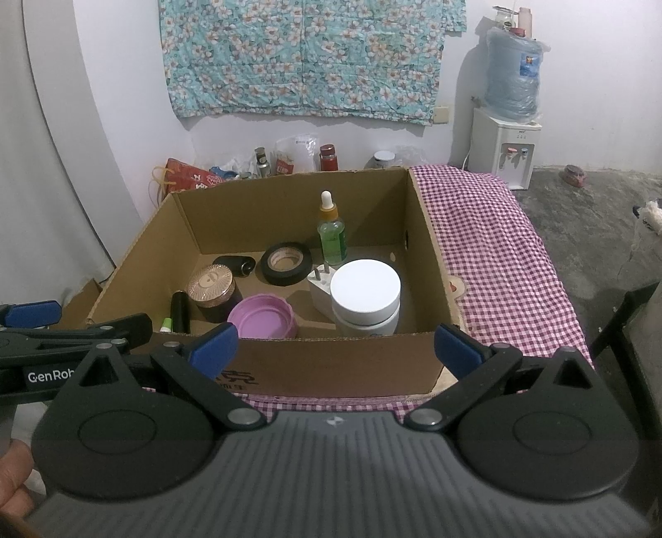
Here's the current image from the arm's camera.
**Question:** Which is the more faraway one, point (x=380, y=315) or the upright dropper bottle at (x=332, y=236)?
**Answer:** The upright dropper bottle at (x=332, y=236), by depth.

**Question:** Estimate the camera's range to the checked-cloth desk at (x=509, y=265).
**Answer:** About 15.4 inches.

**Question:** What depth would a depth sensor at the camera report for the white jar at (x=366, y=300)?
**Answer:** 9.3 inches from the camera.

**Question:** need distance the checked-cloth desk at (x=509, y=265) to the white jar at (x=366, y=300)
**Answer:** Best guess: 10.8 inches.

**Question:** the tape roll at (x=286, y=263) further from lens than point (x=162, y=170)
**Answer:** Nope.

